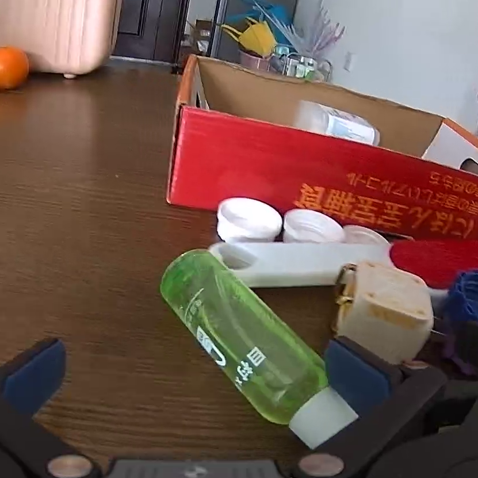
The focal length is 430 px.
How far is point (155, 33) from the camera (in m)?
4.344
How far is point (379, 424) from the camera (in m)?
0.070
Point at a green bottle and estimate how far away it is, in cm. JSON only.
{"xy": [268, 364], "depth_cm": 14.7}
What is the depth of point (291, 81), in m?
0.443
